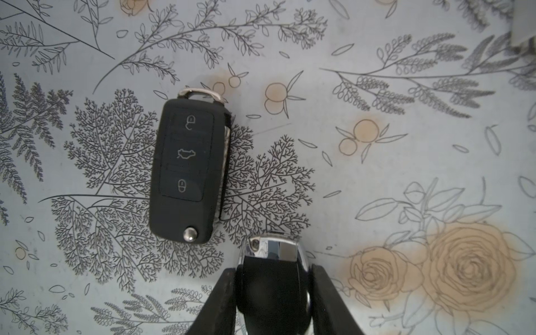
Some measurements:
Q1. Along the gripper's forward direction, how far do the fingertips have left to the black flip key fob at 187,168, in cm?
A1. 1.3 centimeters

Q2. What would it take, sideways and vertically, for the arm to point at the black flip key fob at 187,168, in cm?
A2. left by 3.8 centimeters and up by 5.0 centimeters

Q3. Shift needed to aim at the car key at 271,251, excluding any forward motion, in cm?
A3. right by 0.0 centimeters and up by 1.8 centimeters

